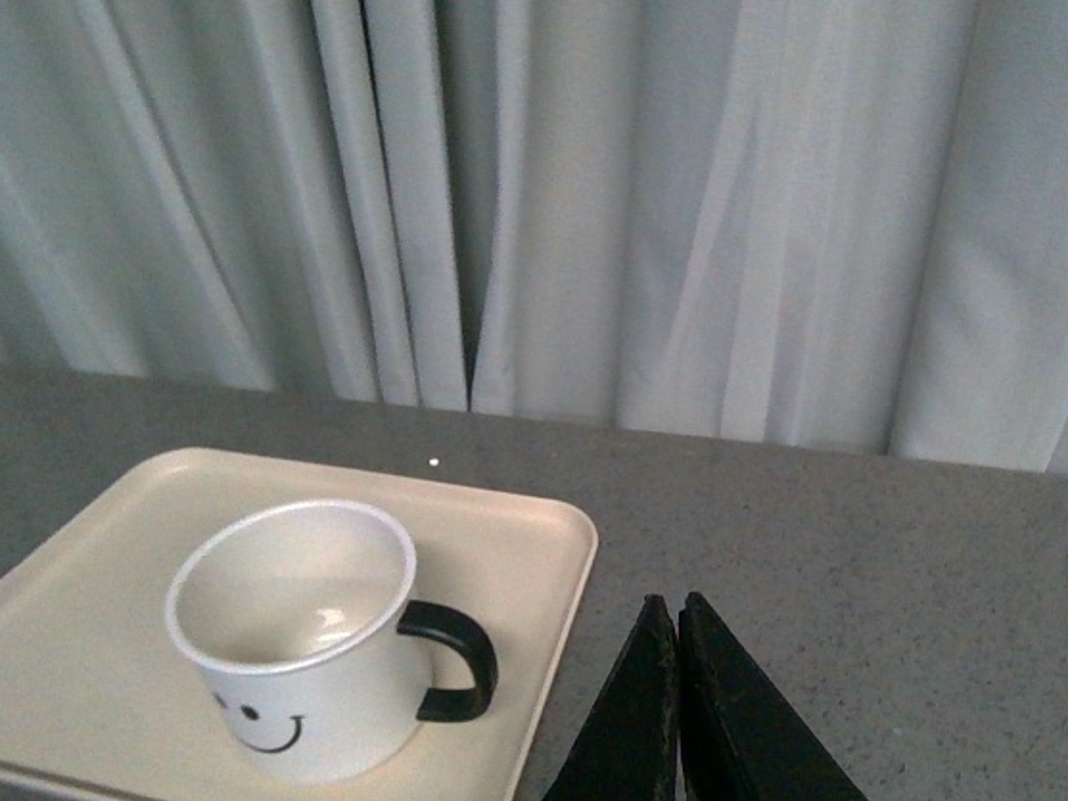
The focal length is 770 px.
the mug at pixel (317, 715) width (real): 3.3 in.
approx. length of the mug at pixel (317, 715): 4.6 in.
lens-to-handle at pixel (441, 623) distance: 11.5 in.
